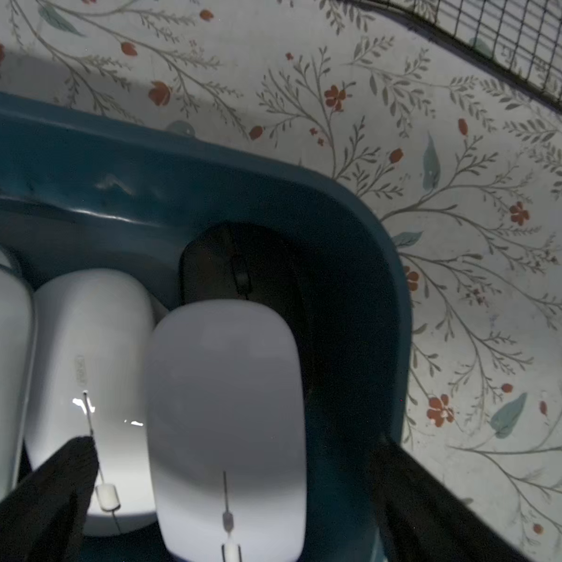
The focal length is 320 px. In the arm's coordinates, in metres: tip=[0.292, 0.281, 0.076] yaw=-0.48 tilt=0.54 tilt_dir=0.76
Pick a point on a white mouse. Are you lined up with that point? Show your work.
White mouse: pixel (228, 389)
Going straight down, the gripper lands at: (229, 432)
Offset right in the picture ≈ 0.000 m
Offset up in the picture ≈ 0.013 m
Picture right, in the arm's axes = (cos(yaw), sin(yaw)) = (cos(-0.48), sin(-0.48)) = (0.887, -0.462)
Picture up, in the arm's axes = (-sin(yaw), cos(yaw)) = (0.462, 0.887)
Move = offset right × picture right + offset up × picture up = 0.000 × (0.887, -0.462) + 0.013 × (0.462, 0.887) = (0.006, 0.012) m
Target = tip + move = (0.292, 0.281) + (0.006, 0.012) = (0.298, 0.293) m
Length of the move = √(0.006² + 0.012²) = 0.013 m
Lined up (within 0.02 m)? 0.013 < 0.02, so yes
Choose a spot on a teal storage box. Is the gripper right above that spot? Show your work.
Teal storage box: pixel (101, 160)
Going straight down, the gripper lands at: (229, 432)
Offset right in the picture ≈ -0.046 m
Offset up in the picture ≈ 0.090 m
Picture right, in the arm's axes = (cos(yaw), sin(yaw)) = (cos(-0.48), sin(-0.48)) = (0.887, -0.462)
Picture up, in the arm's axes = (-sin(yaw), cos(yaw)) = (0.462, 0.887)
Move = offset right × picture right + offset up × picture up = -0.046 × (0.887, -0.462) + 0.090 × (0.462, 0.887) = (0.001, 0.101) m
Target = tip + move = (0.292, 0.281) + (0.001, 0.101) = (0.293, 0.382) m
Length of the move = √(0.001² + 0.101²) = 0.101 m
Lined up (within 0.02 m)? 0.101 ≥ 0.02, so no
